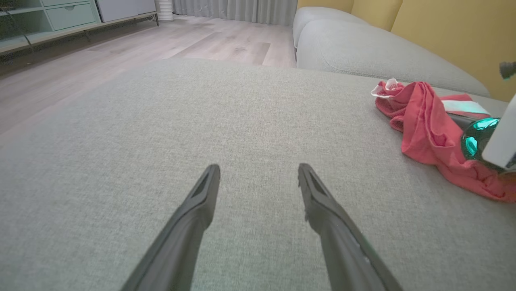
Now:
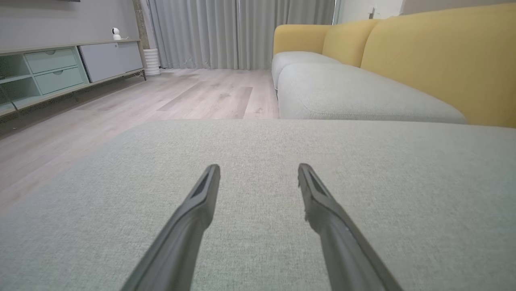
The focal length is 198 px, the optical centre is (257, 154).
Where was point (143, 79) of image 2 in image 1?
[156, 24]
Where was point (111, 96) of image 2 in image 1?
[123, 39]
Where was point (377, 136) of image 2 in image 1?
hidden
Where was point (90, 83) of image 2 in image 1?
[102, 23]
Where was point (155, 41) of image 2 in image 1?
out of view
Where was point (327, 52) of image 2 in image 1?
[356, 12]
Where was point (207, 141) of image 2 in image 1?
[228, 77]
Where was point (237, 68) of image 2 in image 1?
[255, 21]
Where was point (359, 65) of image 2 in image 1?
[390, 29]
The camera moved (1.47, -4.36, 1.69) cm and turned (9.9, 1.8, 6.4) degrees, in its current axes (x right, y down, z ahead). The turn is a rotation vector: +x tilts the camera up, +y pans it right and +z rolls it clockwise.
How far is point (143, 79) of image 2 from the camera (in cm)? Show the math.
In image 1: (156, 24)
Lens distortion: small
With the camera's turn undone = (156, 24) rotated by (-9.9, -1.8, -6.4) degrees = (146, 78)
Disparity in x = 146 − 143 = 3 px, too small to triangulate
Estimated depth ≈ 267.6 cm
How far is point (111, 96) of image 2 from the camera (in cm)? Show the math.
In image 1: (123, 39)
Lens distortion: too large to triangulate
Estimated depth ≈ 195.7 cm
